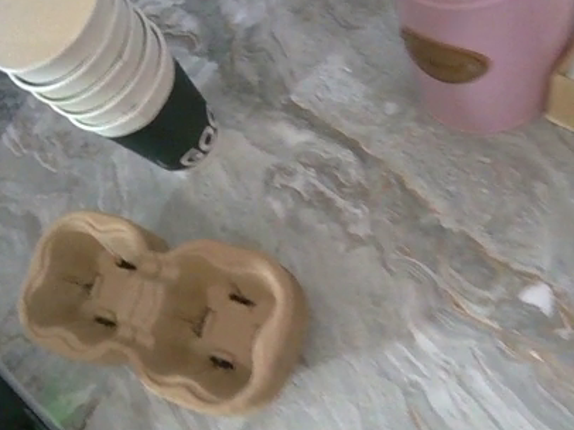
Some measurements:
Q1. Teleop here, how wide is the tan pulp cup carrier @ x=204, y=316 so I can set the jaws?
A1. 9.4 cm

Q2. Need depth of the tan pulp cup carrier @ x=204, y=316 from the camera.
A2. 39.9 cm

